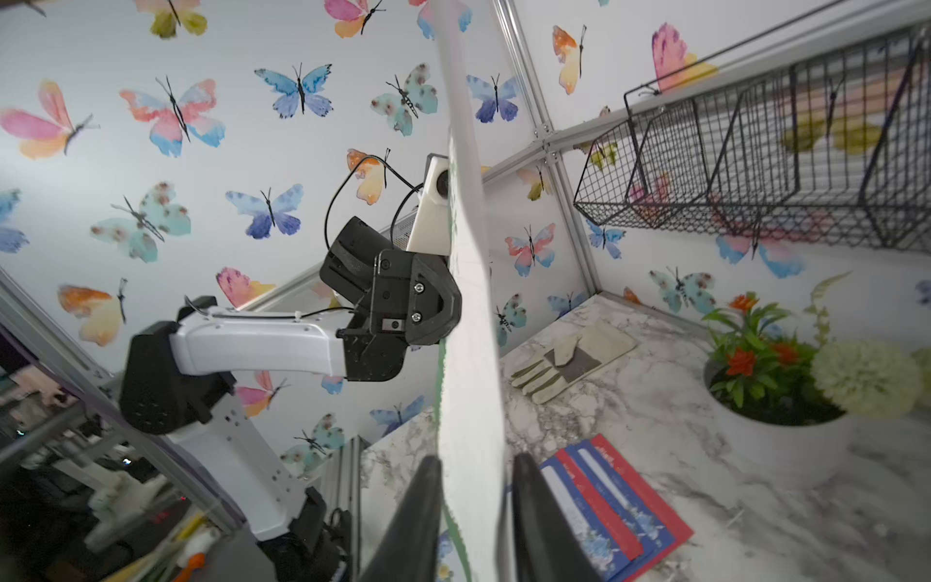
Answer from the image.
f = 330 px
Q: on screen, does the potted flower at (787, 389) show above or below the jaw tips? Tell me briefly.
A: In the image, the potted flower at (787, 389) is above the jaw tips.
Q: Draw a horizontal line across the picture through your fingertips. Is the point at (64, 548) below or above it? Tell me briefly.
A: The point at (64, 548) appears below the fingertips in the picture.
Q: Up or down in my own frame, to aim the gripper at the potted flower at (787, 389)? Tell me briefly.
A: It's down in the gripper's frame.
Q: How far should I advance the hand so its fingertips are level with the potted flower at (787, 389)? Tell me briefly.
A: Around 0.191 m forward.
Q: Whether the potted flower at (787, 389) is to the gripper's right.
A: yep
